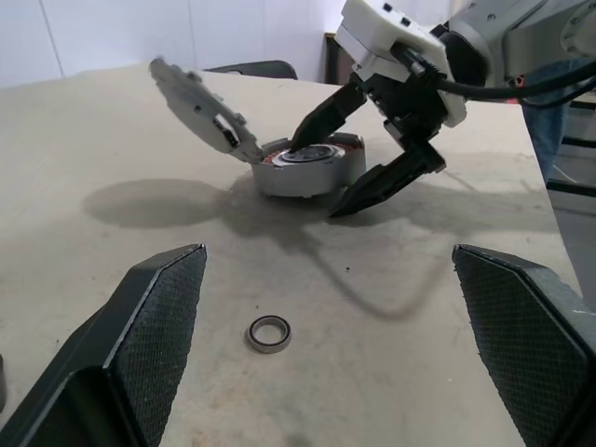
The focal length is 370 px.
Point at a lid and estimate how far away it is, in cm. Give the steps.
Pixel: (197, 107)
Edges: (150, 63), (258, 161)
Size in pixels = √((258 − 150)² + (161 − 63)²) = 146 px
Real size ≈ 9.5 cm
Depth = focal length × real size ÷ size in pixels = 370 × 9.5 ÷ 146 = 24.1 cm
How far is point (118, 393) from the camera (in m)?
0.059
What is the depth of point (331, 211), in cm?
27.1
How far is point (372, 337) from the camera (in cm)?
17.7
